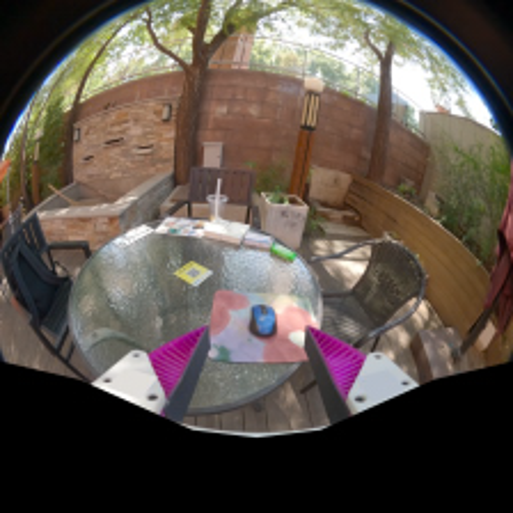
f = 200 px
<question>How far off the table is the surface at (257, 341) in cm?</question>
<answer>0.0</answer>
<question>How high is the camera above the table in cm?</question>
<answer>37.4</answer>
